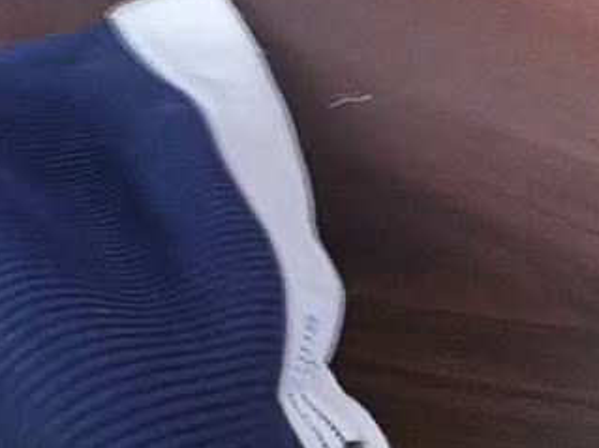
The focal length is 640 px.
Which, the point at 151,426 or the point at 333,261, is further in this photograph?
the point at 333,261

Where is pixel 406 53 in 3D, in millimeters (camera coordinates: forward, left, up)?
(211, -37, 58)

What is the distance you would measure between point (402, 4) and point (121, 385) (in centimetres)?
17.6

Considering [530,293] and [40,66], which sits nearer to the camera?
[40,66]

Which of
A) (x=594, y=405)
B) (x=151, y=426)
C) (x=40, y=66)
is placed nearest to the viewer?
(x=151, y=426)

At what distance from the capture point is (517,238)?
0.198 meters

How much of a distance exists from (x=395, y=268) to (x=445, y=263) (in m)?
0.016

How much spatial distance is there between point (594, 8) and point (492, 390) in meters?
0.152

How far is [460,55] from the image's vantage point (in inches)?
8.37

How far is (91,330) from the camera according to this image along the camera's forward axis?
8.9 centimetres

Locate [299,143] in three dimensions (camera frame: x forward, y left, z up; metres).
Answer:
(0.199, 0.000, 0.025)

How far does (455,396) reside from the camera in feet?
0.602

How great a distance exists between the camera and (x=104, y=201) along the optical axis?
0.459ft

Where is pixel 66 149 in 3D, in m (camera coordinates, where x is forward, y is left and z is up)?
(0.144, 0.055, 0.017)

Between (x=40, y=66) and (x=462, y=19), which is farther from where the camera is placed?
(x=462, y=19)

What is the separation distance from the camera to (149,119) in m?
0.163

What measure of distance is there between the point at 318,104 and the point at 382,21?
40 millimetres

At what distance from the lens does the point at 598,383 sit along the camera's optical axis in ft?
0.615

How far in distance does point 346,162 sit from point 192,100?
2.07 inches

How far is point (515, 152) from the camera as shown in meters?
0.205

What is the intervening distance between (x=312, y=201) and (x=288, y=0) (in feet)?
0.240

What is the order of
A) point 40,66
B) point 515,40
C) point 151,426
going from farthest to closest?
point 515,40 > point 40,66 > point 151,426

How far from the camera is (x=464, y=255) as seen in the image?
19.5cm
